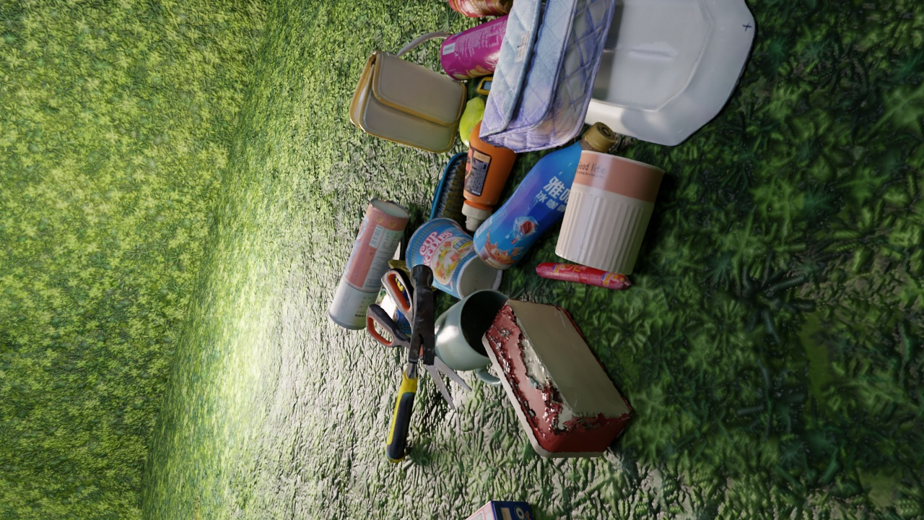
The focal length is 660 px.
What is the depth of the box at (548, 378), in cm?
67.0
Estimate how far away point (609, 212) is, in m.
0.626
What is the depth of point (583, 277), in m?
0.707
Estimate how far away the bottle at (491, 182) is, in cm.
88.4
